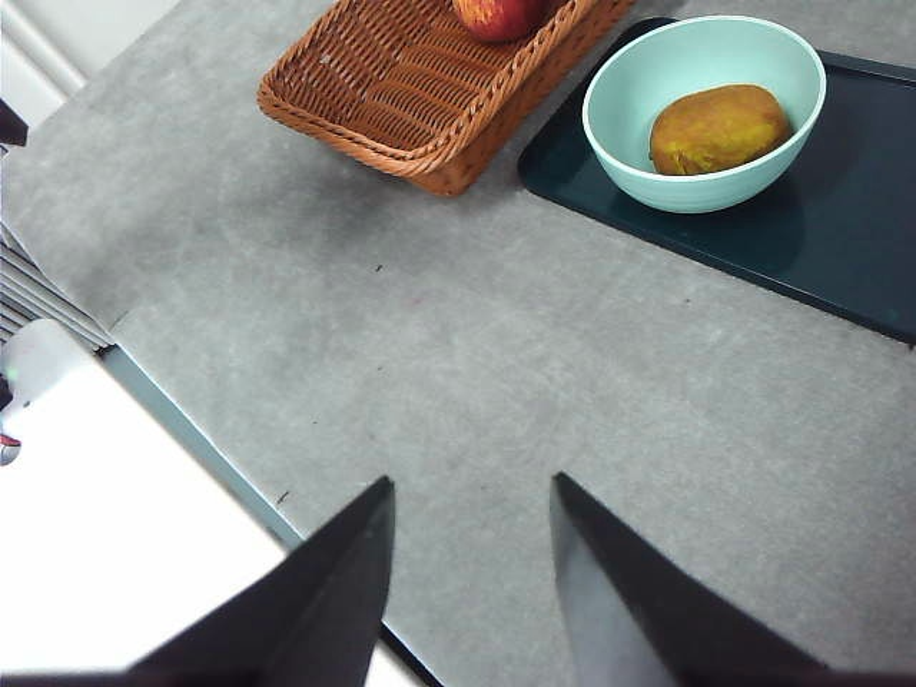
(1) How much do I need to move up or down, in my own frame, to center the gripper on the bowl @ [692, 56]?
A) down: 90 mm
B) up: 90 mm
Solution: B) up: 90 mm
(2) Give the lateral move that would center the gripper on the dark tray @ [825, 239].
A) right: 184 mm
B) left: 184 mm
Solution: A) right: 184 mm
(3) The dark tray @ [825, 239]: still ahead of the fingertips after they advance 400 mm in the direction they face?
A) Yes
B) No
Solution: B) No
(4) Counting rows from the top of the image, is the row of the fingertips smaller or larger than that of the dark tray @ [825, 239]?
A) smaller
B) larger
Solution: B) larger
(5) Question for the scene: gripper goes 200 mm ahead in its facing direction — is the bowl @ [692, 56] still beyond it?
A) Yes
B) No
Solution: A) Yes
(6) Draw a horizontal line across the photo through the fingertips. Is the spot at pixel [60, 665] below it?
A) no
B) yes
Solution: B) yes
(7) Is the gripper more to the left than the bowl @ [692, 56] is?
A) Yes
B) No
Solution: A) Yes
